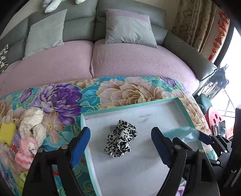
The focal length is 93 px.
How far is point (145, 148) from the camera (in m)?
0.190
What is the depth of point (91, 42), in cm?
63.7
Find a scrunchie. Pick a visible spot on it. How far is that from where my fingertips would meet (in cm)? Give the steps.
Where the fingertips would meet: pixel (120, 127), depth ≈ 13.1 cm
Scrunchie: pixel (121, 140), depth ≈ 15.4 cm
Forward = object depth − fingertip depth = 15.4 − 13.1 = 2.3 cm
Right of the fingertips ≈ 0.3 cm
Down from the fingertips ≈ 3.0 cm
Distance = √(forward² + right² + down²) = √(2.3² + 0.3² + 3.0²) = 3.8 cm
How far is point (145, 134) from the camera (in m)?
0.210
